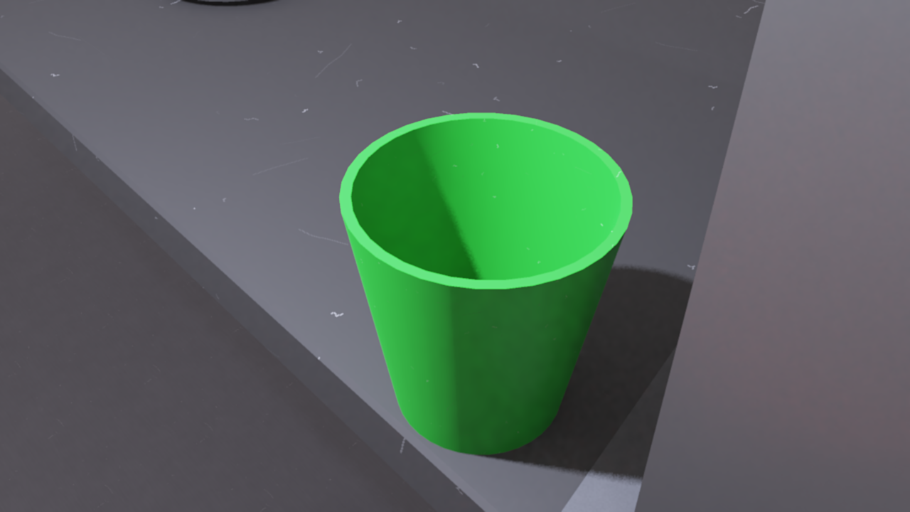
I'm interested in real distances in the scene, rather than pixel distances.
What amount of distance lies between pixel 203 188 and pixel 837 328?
282mm

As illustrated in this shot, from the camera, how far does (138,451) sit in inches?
54.50

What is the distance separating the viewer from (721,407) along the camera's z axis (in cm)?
20.1

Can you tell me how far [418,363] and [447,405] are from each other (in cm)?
1.9

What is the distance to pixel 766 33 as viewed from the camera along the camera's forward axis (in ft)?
0.481

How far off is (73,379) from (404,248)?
1.411m

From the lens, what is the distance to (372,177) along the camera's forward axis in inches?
9.83

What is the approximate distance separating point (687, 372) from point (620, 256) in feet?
0.463

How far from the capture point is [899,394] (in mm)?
166

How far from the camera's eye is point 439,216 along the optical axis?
27.7 centimetres

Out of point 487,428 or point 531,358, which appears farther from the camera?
point 487,428

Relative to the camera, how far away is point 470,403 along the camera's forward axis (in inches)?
9.61

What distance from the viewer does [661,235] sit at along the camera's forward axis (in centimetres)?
35.1

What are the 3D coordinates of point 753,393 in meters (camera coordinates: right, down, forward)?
(0.068, 0.031, 0.192)

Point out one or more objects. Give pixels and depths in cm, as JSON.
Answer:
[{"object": "cup", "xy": [483, 227], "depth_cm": 28.3}]

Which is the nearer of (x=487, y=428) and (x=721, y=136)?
(x=487, y=428)

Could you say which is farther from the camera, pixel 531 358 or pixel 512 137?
pixel 512 137

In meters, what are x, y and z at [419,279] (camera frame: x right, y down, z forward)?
(-0.009, 0.006, 0.207)
